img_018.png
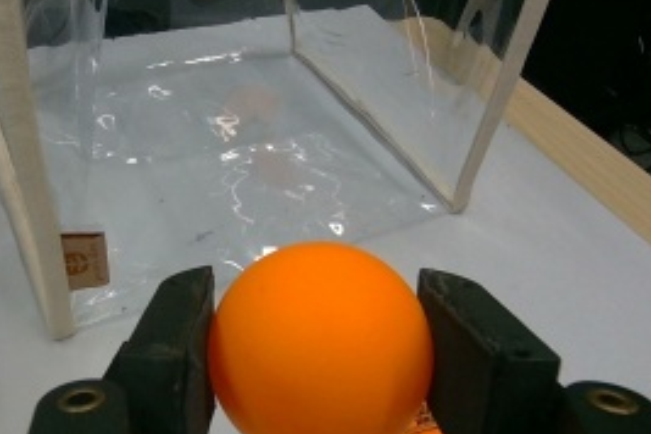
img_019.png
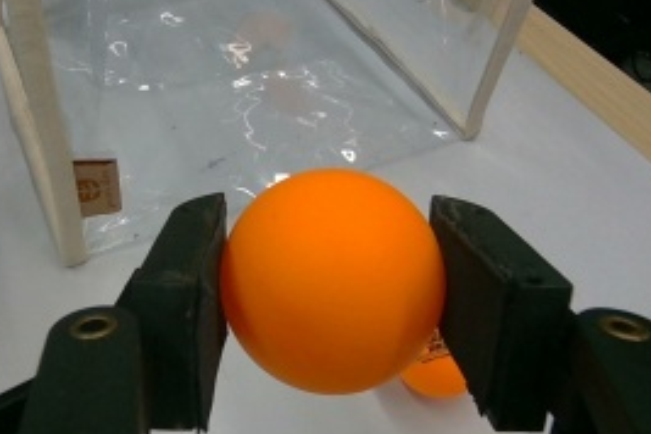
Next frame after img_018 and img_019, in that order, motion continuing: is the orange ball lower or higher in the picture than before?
Higher.

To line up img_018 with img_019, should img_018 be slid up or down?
Up.

